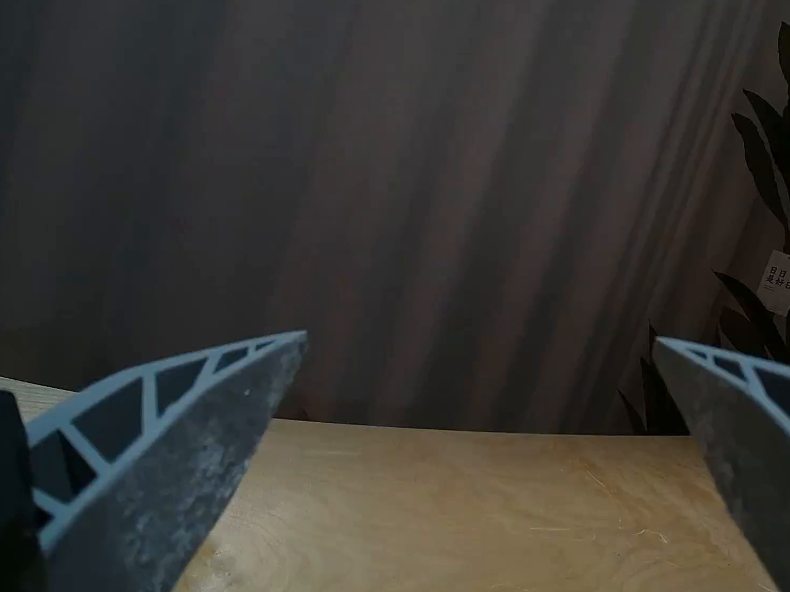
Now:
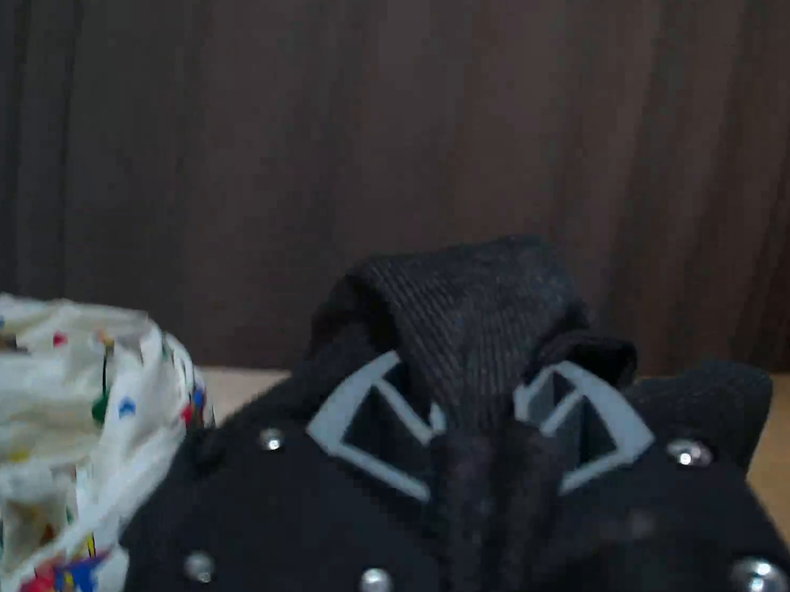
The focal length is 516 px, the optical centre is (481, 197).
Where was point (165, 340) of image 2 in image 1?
out of view
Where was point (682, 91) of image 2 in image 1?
[543, 137]
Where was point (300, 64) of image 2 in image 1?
[140, 48]
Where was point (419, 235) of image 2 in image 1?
[248, 248]
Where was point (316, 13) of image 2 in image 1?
out of view
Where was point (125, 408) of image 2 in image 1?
out of view
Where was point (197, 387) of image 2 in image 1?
out of view
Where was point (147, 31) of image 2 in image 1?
out of view
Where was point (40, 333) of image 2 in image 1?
out of view
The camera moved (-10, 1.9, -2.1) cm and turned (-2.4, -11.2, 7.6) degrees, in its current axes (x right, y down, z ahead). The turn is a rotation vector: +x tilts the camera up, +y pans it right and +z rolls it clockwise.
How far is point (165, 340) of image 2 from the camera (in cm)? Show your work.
Match in image 1: out of view, so can't triangulate
Depth by eye ≈ 28.6 cm
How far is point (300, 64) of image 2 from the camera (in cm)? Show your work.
Match in image 1: (140, 48)
Lens distortion: too large to triangulate
Depth by eye ≈ 86.4 cm
